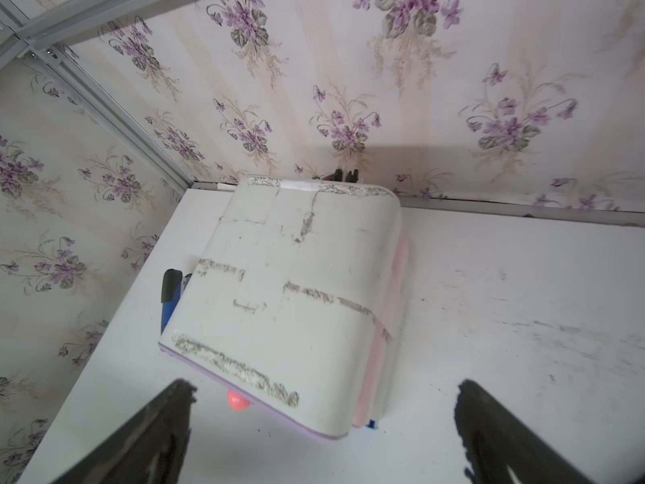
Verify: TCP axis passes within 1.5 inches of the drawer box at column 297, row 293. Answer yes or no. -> No.
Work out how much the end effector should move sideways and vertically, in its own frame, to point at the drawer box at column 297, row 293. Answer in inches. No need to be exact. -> The alignment correction needed for the drawer box at column 297, row 293 in the gripper's frame is 1 inch to the left and 2 inches down.
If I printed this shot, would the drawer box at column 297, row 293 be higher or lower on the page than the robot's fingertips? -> The drawer box at column 297, row 293 is higher in the shot.
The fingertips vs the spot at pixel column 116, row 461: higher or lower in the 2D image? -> The fingertips are higher in the 2D image.
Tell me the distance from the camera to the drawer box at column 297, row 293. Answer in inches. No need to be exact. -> In this image, the depth of the drawer box at column 297, row 293 is roughly 9 inches.
